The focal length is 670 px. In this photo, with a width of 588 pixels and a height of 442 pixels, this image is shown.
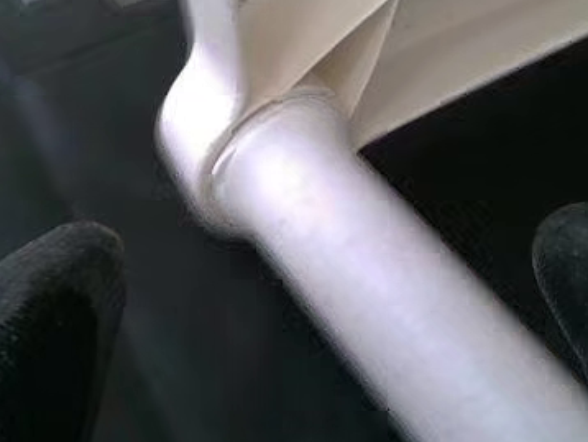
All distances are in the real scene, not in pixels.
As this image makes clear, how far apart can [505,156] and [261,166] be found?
0.128 meters

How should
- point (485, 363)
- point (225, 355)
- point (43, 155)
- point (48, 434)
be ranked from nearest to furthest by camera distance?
point (48, 434) < point (485, 363) < point (225, 355) < point (43, 155)

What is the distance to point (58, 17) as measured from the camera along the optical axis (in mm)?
448

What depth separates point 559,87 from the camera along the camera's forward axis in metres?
0.328

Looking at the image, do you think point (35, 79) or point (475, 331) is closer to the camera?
point (475, 331)

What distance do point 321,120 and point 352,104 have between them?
18 millimetres

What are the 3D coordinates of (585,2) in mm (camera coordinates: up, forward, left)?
(95, 286, -126)

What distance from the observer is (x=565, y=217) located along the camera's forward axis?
9.6 cm

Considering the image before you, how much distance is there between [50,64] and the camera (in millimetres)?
405

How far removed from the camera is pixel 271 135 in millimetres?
223

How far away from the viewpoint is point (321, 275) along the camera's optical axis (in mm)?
205

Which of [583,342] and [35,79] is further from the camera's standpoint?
[35,79]

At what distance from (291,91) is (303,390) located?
101mm

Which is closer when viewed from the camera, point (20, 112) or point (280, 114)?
point (280, 114)

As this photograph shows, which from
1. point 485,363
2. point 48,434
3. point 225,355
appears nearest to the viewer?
point 48,434

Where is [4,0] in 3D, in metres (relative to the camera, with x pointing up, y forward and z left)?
(0.160, 0.473, 0.211)

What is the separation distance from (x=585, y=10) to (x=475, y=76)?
62 mm

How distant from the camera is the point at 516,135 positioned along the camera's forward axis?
30.7cm

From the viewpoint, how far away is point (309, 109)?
227 mm

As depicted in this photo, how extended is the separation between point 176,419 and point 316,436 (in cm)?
4.7

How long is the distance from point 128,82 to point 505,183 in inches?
8.56

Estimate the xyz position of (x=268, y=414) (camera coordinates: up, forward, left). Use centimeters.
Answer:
(-6.4, 22.8, 0.9)

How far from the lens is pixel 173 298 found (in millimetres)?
266
